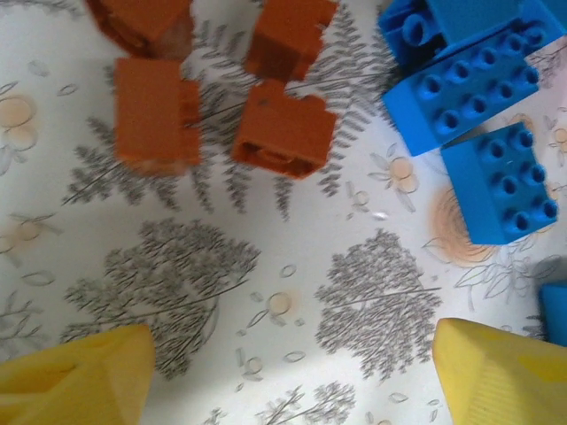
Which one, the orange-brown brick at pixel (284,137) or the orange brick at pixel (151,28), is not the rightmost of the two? The orange brick.
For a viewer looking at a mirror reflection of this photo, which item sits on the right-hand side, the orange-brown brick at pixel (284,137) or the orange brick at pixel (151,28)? The orange brick.
